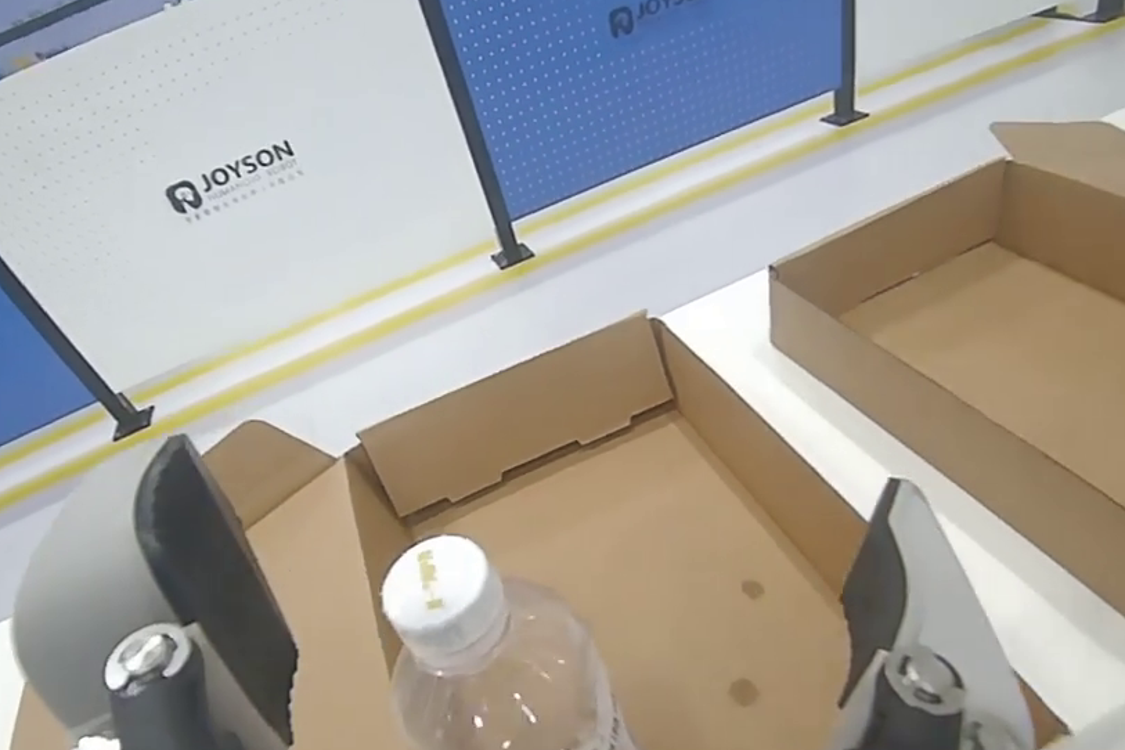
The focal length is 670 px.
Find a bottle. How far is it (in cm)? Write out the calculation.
Position in the image: (508, 713)
Endpoints: (409, 745), (602, 664)
Apparent size = sqrt((602 - 409)^2 + (745 - 664)^2) = 209 px
Physical size ≈ 6.4 cm
Depth = focal length * physical size / apparent size = 670 * 6.4 / 209 = 20.5 cm
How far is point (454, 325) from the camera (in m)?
2.163
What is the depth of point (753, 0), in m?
2.230
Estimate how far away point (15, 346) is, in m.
2.057
